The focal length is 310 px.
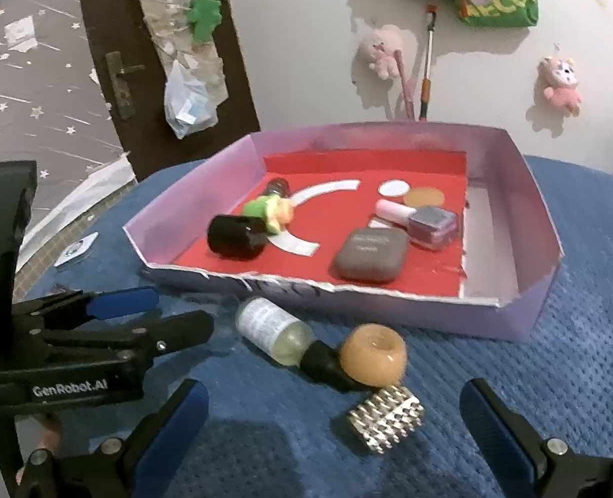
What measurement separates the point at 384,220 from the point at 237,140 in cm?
129.2

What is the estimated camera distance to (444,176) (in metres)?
0.30

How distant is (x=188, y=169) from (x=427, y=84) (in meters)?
0.93

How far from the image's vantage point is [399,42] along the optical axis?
0.98 metres

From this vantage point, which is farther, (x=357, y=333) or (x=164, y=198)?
(x=164, y=198)

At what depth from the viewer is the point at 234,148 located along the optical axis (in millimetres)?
362

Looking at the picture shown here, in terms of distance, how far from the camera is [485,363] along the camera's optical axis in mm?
140

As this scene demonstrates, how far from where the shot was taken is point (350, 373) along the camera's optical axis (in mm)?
144

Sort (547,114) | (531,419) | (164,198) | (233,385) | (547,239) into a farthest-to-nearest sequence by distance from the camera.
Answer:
1. (547,114)
2. (164,198)
3. (233,385)
4. (547,239)
5. (531,419)

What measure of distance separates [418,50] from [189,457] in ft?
4.55

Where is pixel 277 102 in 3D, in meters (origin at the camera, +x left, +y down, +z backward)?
(0.156, -0.746, -1.428)

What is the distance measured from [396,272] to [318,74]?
1.35 m

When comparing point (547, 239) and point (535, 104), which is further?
point (535, 104)

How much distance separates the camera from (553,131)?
0.94m

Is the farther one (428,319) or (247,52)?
(247,52)

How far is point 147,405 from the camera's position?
16.7 centimetres

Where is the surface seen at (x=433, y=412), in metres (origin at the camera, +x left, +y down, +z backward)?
(-0.063, 0.081, -0.128)

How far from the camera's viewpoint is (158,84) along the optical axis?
0.92 metres

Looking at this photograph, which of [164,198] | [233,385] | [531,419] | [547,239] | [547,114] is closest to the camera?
[531,419]

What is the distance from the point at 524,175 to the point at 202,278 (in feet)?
0.81

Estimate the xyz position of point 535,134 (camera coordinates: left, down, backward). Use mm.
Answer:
(-963, -548, -992)

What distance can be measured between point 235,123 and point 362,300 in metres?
1.40

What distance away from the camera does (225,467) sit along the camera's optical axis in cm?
12.7
